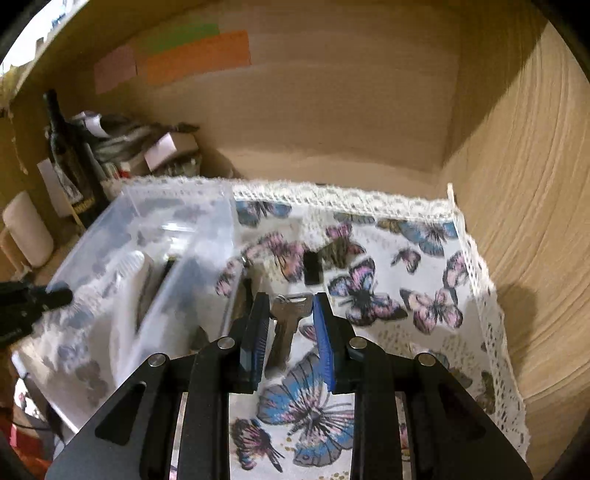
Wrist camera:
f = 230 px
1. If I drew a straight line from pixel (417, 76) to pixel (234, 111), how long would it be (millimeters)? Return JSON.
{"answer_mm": 292}
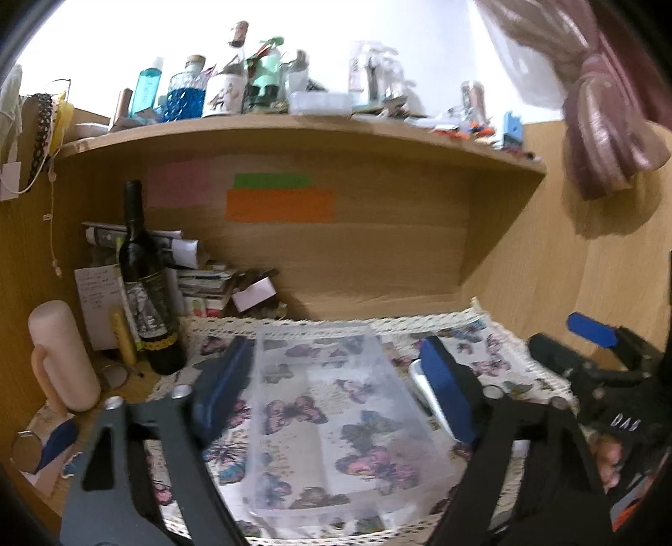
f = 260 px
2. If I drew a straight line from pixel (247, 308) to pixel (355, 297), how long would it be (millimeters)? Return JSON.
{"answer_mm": 230}
